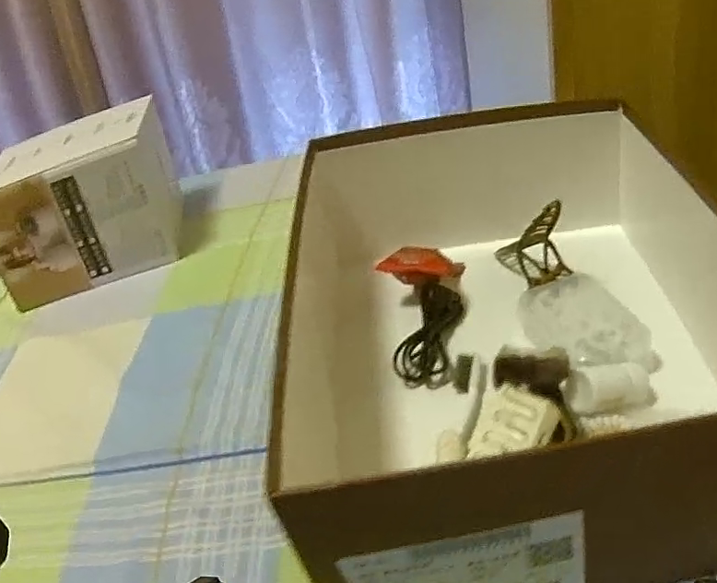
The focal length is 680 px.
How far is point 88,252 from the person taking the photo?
2.071 ft

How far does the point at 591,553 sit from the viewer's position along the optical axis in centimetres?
26.8

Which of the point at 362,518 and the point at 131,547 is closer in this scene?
the point at 362,518

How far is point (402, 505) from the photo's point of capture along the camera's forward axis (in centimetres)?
24.6

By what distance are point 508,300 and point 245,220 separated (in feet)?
1.010

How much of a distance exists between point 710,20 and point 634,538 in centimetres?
68.0

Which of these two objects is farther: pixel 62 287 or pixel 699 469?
pixel 62 287

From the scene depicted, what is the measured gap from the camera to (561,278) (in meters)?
0.470

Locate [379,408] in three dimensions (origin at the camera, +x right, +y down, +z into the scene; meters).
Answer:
(0.013, 0.074, 0.435)

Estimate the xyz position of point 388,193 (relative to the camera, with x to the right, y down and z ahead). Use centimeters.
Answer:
(2.2, -7.8, 54.5)

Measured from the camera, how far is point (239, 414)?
462 millimetres

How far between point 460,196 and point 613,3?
14.00 inches

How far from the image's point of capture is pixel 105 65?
1.511 meters

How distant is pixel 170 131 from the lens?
5.387 ft

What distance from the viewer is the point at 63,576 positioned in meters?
0.375

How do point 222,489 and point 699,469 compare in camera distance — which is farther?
point 222,489

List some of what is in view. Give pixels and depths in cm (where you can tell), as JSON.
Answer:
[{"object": "brown cardboard box", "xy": [551, 510], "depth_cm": 25.0}, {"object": "black cable", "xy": [427, 344]}, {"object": "clear plastic case", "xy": [583, 326]}]

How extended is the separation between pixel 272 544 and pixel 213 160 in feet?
4.682
